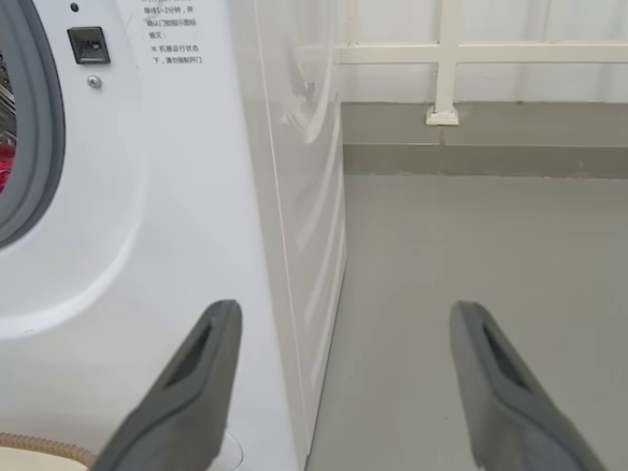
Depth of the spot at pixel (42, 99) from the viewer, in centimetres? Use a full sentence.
From where the picture was taken, the spot at pixel (42, 99) is about 36.8 centimetres away.
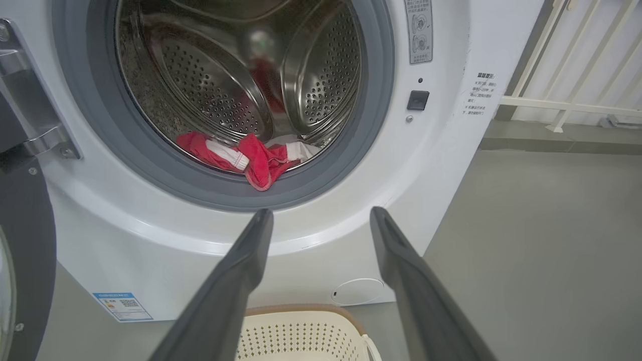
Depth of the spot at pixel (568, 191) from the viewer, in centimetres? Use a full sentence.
From where the picture was taken, the spot at pixel (568, 191) is about 104.4 centimetres away.
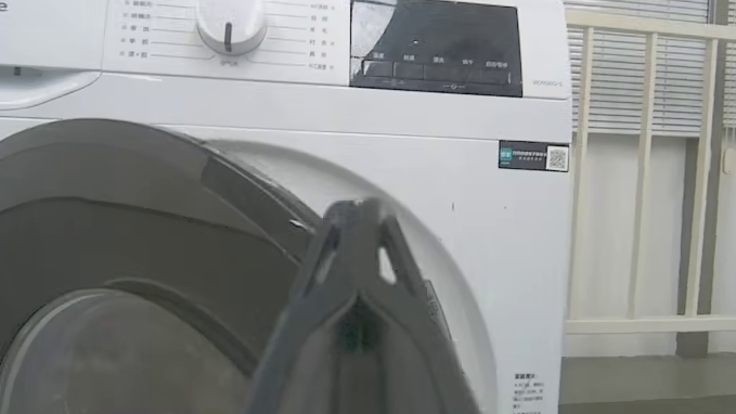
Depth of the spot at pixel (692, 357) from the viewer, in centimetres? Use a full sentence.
From where the picture was taken, the spot at pixel (692, 357) is about 177.8 centimetres away.
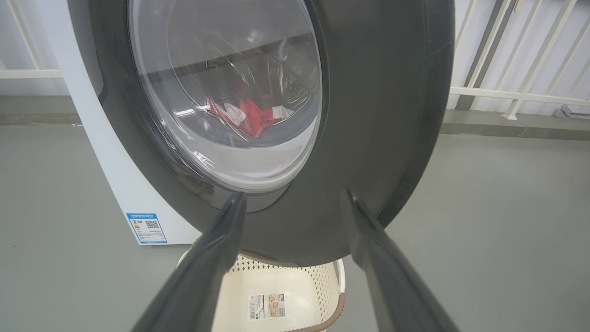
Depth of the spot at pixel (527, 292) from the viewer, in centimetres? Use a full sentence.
From where the picture was taken, the spot at pixel (527, 292) is about 58.8 centimetres away.
